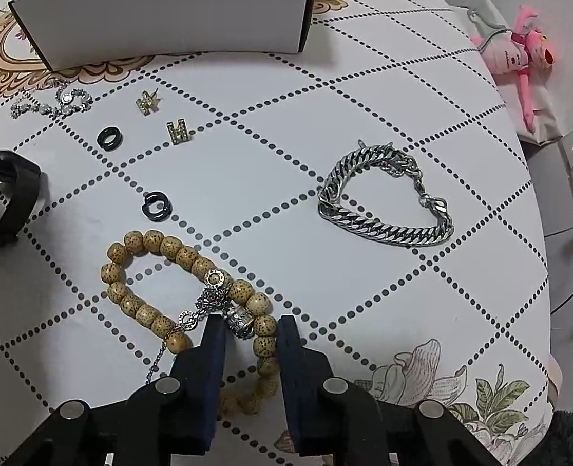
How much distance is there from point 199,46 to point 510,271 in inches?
8.98

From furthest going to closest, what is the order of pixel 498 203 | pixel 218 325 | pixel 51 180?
pixel 498 203 → pixel 51 180 → pixel 218 325

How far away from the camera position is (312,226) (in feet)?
0.470

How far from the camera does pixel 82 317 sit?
118 millimetres

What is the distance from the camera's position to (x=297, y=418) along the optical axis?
69mm

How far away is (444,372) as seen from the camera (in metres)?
0.130

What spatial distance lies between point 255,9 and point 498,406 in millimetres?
256

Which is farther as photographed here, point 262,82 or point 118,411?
point 262,82

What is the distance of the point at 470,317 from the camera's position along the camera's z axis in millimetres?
139

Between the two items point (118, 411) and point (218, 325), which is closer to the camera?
point (118, 411)

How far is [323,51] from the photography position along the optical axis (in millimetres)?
181

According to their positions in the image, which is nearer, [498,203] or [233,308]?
[233,308]

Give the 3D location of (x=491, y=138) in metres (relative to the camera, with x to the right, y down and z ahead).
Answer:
(0.142, -0.065, 0.178)

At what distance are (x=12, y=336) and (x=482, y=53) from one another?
856mm

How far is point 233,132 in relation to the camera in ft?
0.504

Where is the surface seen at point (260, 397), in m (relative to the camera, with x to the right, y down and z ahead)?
(-0.009, 0.067, 0.118)

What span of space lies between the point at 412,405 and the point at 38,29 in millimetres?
297

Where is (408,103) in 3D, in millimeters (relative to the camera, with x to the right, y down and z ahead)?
(77, -80, 175)

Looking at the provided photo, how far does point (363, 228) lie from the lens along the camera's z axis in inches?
5.66

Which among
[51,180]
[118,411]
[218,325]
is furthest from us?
[51,180]

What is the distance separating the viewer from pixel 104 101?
6.01 inches

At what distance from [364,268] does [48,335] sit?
0.501 feet

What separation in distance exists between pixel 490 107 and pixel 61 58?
12.03 inches
